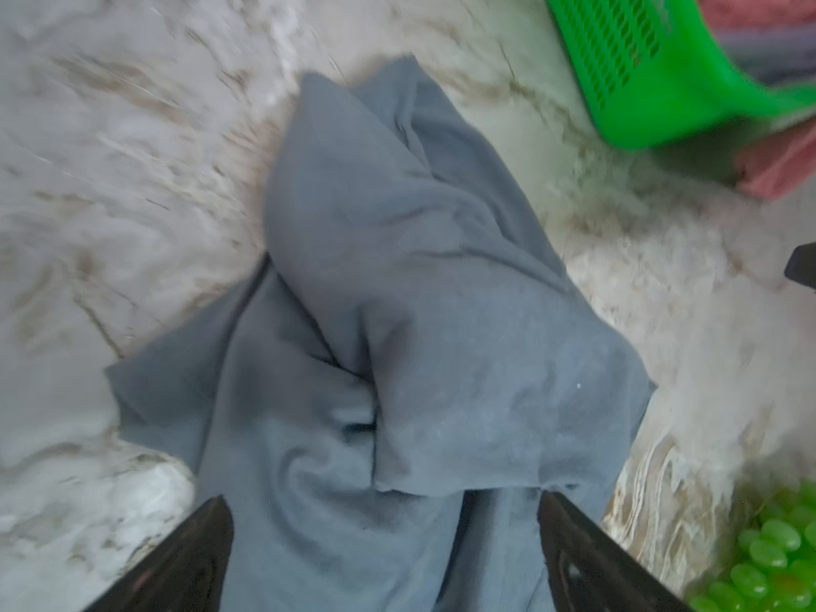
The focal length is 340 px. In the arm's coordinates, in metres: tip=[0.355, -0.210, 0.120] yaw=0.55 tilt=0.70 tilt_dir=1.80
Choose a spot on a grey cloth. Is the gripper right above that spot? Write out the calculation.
Grey cloth: pixel (327, 419)
Spot straight below the gripper: (343, 462)
Offset right in the picture ≈ -0.009 m
Offset up in the picture ≈ 0.020 m
Picture right, in the arm's axes = (cos(yaw), sin(yaw)) = (cos(0.55), sin(0.55)) = (0.853, 0.523)
Picture up, in the arm's axes = (-sin(yaw), cos(yaw)) = (-0.523, 0.853)
Move = offset right × picture right + offset up × picture up = -0.009 × (0.853, 0.523) + 0.020 × (-0.523, 0.853) = (-0.018, 0.012) m
New position = tip + move = (0.355, -0.210) + (-0.018, 0.012) = (0.337, -0.198) m
Distance to move = √((-0.018)² + 0.012²) = 0.022 m
Lined up (within 0.02 m)? 0.022 ≥ 0.02, so no
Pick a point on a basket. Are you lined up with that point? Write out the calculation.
Basket: pixel (663, 85)
Spot straight below the gripper: (343, 462)
Offset right in the picture ≈ 0.198 m
Offset up in the picture ≈ 0.213 m
Picture right, in the arm's axes = (cos(yaw), sin(yaw)) = (cos(0.55), sin(0.55)) = (0.853, 0.523)
Picture up, in the arm's axes = (-sin(yaw), cos(yaw)) = (-0.523, 0.853)
Move = offset right × picture right + offset up × picture up = 0.198 × (0.853, 0.523) + 0.213 × (-0.523, 0.853) = (0.057, 0.285) m
New position = tip + move = (0.355, -0.210) + (0.057, 0.285) = (0.412, 0.075) m
Distance to move = √(0.057² + 0.285²) = 0.291 m
Lined up (within 0.02 m)? 0.291 ≥ 0.02, so no
